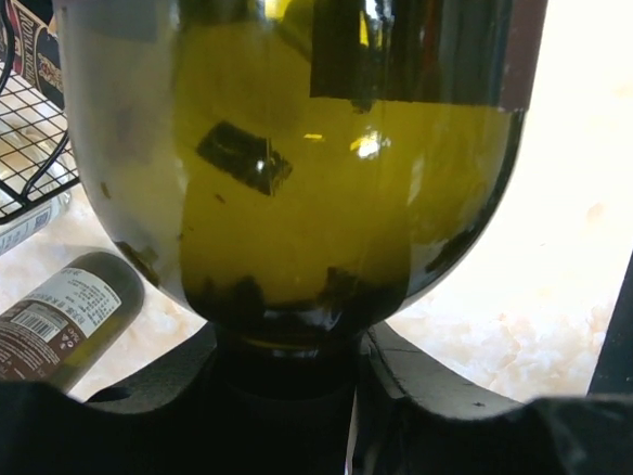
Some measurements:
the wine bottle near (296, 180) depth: 6.6 cm.
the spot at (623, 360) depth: 34.4 cm.
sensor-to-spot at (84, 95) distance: 7.0 cm.
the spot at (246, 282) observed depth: 7.5 cm.
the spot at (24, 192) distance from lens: 22.9 cm.
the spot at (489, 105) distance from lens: 7.3 cm.
